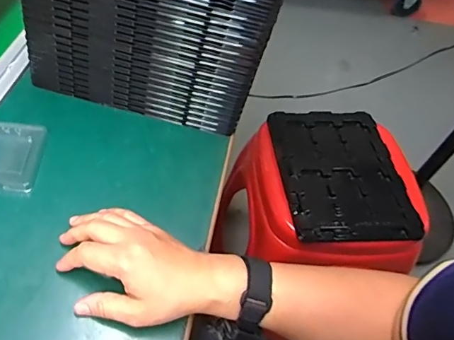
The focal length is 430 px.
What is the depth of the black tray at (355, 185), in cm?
82.0
